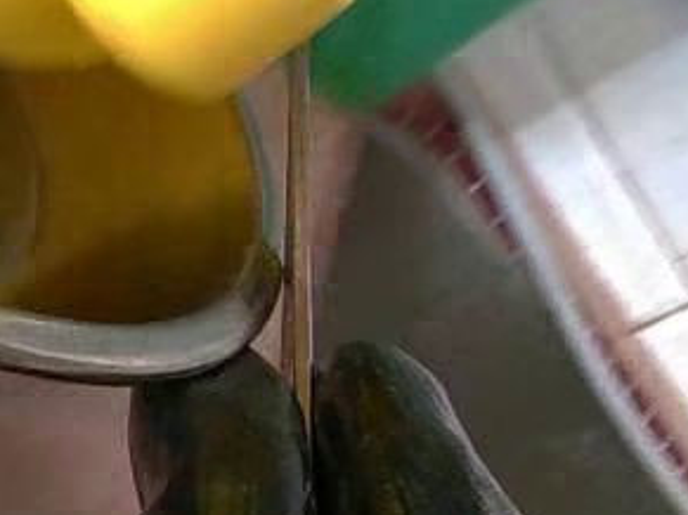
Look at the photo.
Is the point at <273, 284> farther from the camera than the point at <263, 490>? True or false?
true
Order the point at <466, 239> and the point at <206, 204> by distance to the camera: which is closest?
the point at <206, 204>
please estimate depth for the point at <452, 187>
409 millimetres
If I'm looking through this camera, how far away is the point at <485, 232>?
421 millimetres
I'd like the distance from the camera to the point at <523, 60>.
471 millimetres
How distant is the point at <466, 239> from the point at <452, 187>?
26 millimetres
